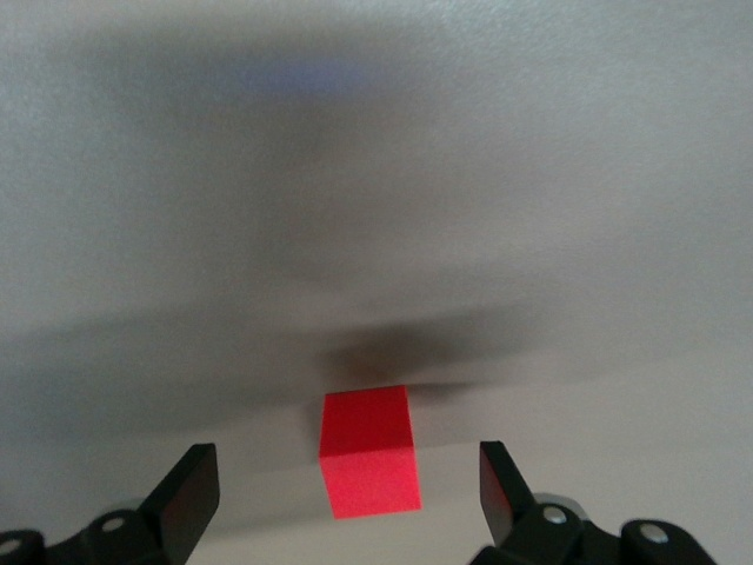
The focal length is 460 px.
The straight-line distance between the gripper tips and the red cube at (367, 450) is 0.8 cm.
